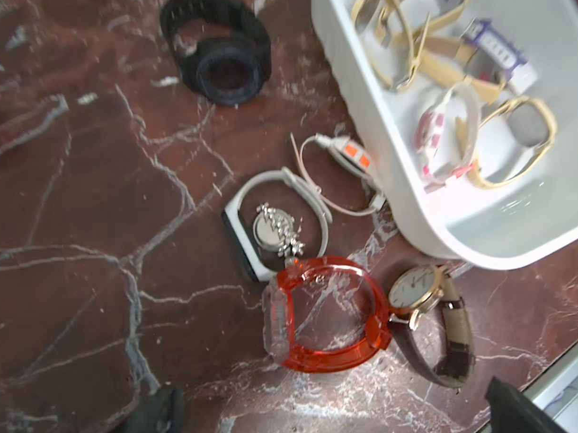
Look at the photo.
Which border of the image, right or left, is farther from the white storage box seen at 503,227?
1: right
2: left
2
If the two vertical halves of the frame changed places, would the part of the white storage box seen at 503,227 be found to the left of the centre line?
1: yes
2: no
1
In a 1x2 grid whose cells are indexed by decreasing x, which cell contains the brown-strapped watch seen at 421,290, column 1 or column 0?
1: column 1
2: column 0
2
